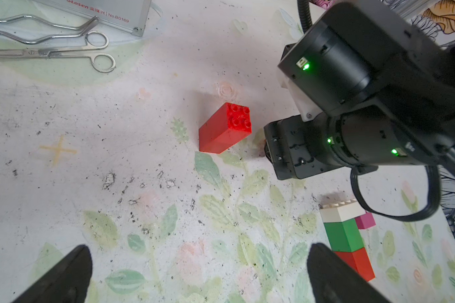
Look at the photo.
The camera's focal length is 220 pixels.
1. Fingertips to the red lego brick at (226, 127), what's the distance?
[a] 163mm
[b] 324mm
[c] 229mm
a
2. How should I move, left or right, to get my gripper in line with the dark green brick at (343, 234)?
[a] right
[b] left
a
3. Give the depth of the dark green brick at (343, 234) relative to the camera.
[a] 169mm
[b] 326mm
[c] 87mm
b
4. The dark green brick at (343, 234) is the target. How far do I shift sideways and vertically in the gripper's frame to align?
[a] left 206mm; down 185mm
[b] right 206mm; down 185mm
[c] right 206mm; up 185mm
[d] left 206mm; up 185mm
b
